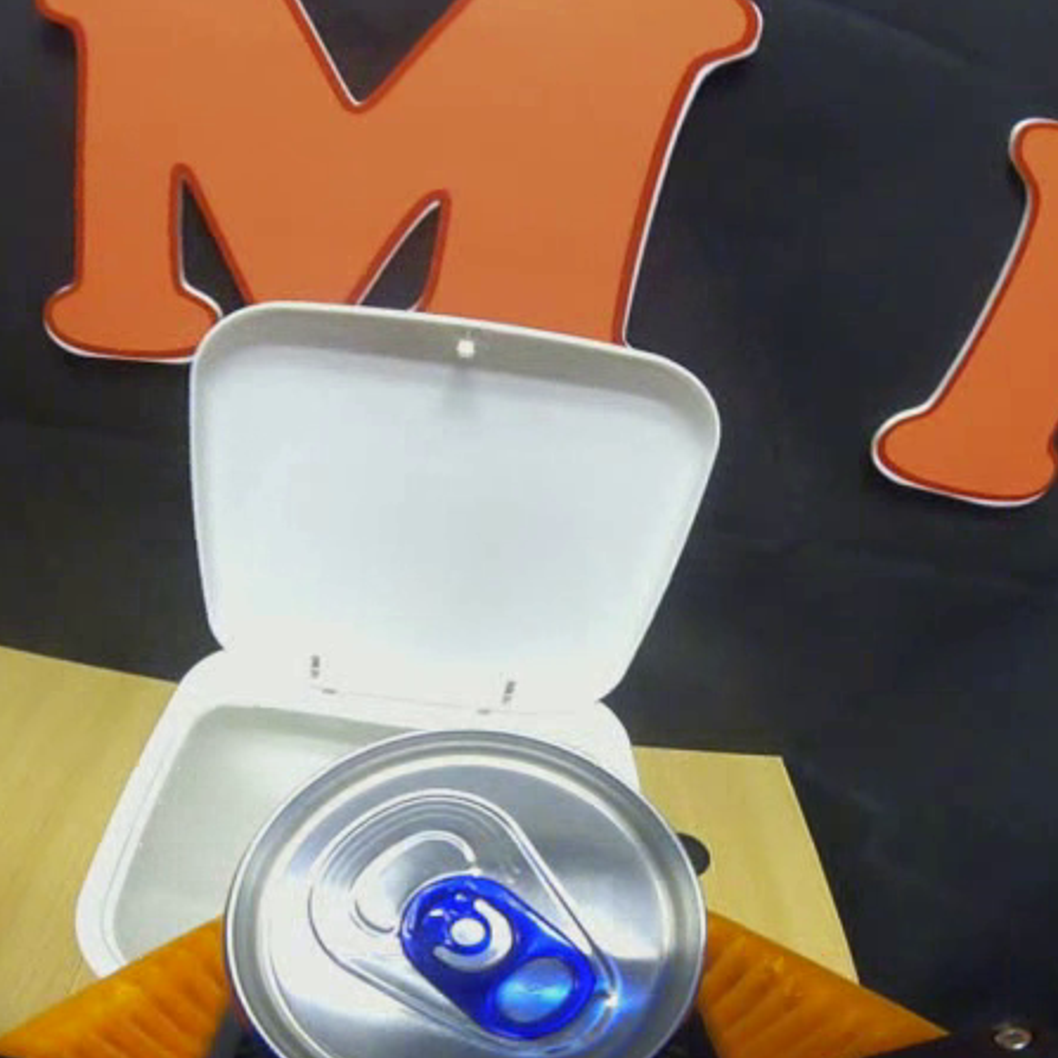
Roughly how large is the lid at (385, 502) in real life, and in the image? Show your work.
True span ≈ 19.0 cm
Endpoints: (193, 481), (684, 535)
Apparent span = √((684 - 193)² + (535 - 481)²) = 494 px
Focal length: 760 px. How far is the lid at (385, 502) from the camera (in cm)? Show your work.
Depth = focal length × true span / apparent span = 760 × 19.0 / 494 = 29.2 cm
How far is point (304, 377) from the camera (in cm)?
24.7
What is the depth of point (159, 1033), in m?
0.087
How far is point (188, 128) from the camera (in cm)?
29.4
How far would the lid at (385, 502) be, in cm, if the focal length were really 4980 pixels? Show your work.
Depth = focal length × true span / apparent span = 4980 × 19.0 / 494 = 191.5 cm
